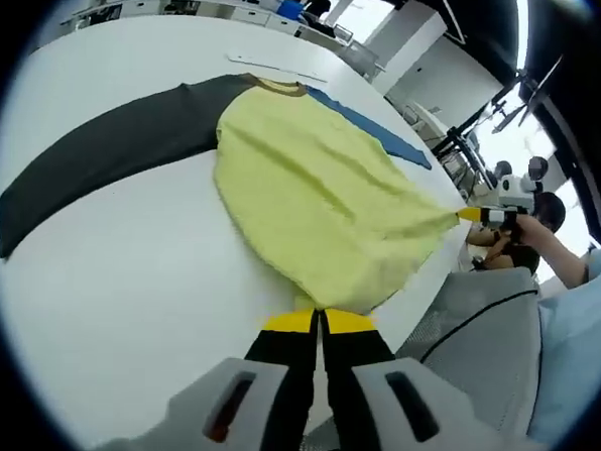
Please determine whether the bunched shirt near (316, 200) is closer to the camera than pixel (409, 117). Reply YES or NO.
YES
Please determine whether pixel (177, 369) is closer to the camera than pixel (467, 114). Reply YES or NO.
YES
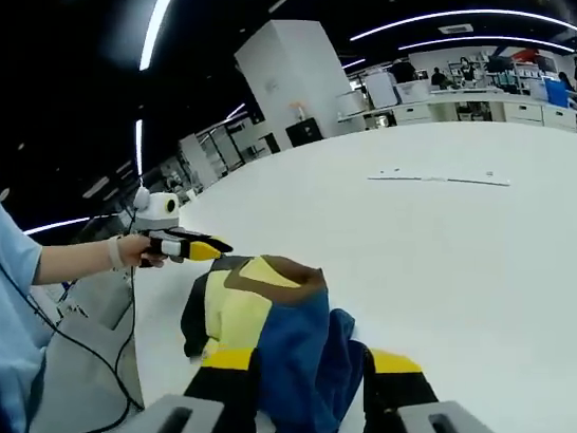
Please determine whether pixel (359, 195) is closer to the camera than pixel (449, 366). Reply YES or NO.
NO
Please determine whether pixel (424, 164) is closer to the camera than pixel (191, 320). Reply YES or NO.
NO
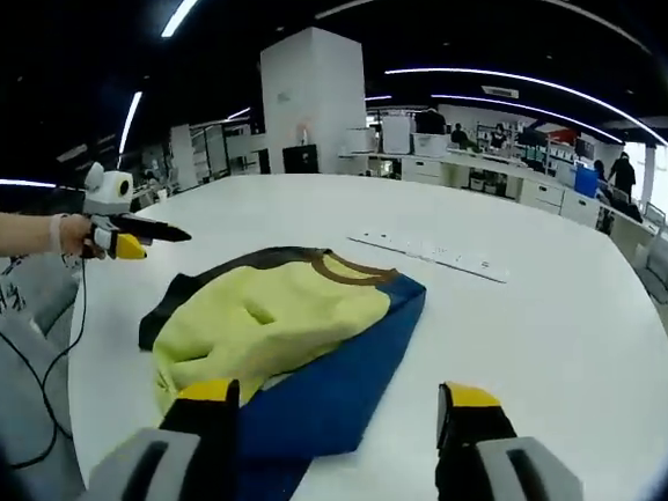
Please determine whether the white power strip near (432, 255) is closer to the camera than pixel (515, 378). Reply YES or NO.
NO
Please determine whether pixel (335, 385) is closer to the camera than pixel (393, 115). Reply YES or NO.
YES
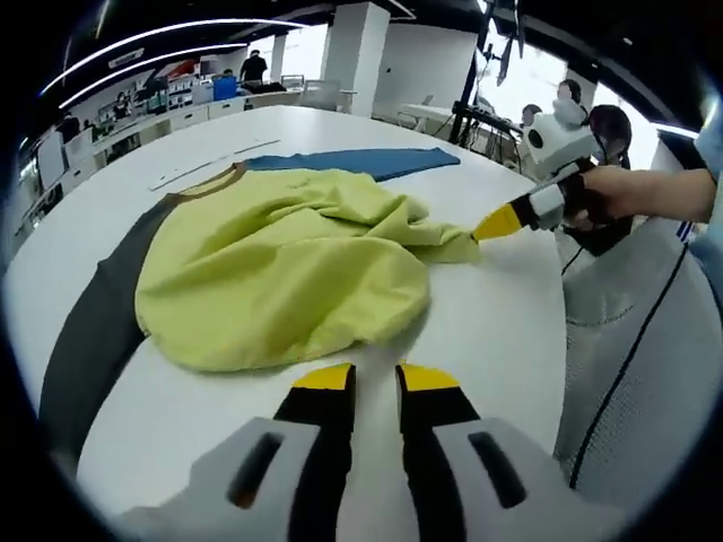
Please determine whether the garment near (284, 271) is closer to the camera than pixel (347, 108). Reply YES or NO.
YES
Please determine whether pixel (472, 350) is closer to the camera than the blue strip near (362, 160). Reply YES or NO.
YES
